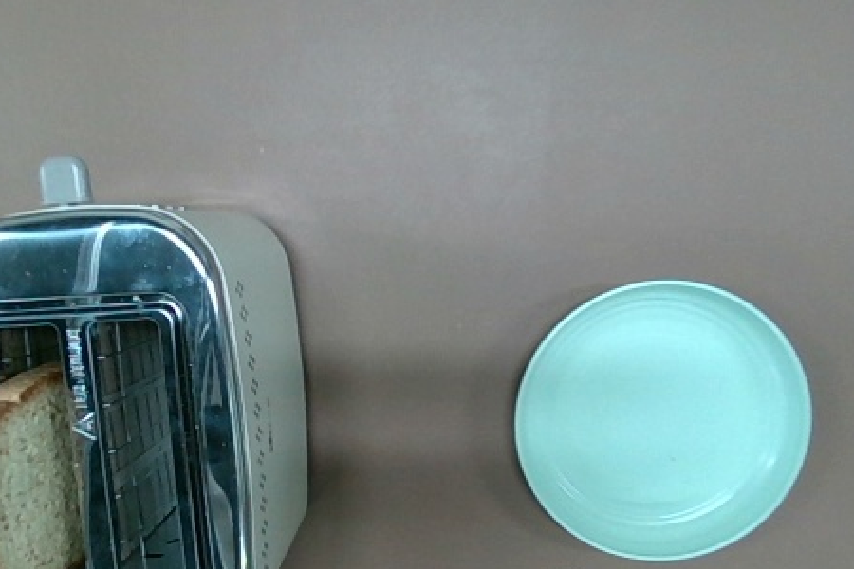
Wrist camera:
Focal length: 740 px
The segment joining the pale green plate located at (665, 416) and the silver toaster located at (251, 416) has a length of 11.8 inches.
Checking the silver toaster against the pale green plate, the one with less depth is the silver toaster.
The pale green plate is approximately 7.9 inches in width.
